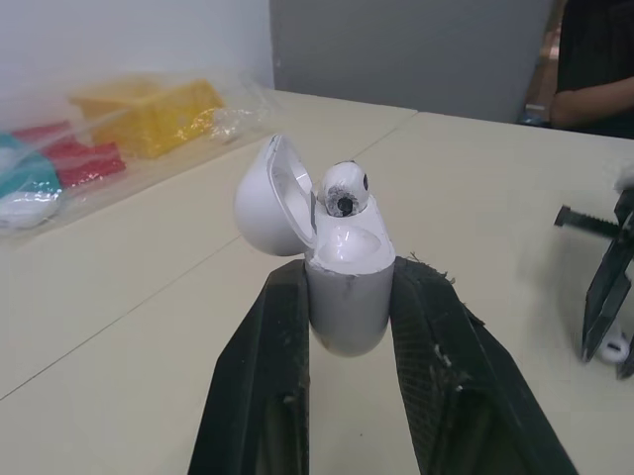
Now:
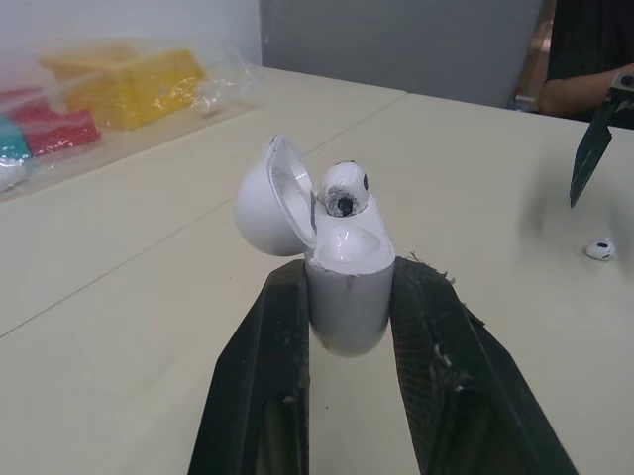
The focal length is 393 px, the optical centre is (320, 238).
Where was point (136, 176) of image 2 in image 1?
[162, 205]
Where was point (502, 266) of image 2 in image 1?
[523, 285]
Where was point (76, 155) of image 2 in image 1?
[105, 187]
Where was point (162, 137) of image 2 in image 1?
[185, 165]
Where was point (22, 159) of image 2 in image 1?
[56, 194]
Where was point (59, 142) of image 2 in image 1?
[90, 176]
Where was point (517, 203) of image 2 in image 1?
[534, 220]
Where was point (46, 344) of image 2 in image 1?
[89, 373]
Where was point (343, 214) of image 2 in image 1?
moved
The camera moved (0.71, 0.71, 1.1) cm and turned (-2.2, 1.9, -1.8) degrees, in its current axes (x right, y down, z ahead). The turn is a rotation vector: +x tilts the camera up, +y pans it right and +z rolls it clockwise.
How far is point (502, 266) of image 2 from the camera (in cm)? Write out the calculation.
In image 1: (523, 285)
Lens distortion: small
Without the rotation = (523, 285) rotated by (2.2, -1.9, 1.8) degrees = (505, 275)
Parallax in y = 275 − 266 = 9 px, too small to triangulate
Depth by eye ≈ 27.6 cm
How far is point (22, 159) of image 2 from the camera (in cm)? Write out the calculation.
In image 1: (56, 194)
Lens distortion: too large to triangulate
Depth by eye ≈ 37.0 cm
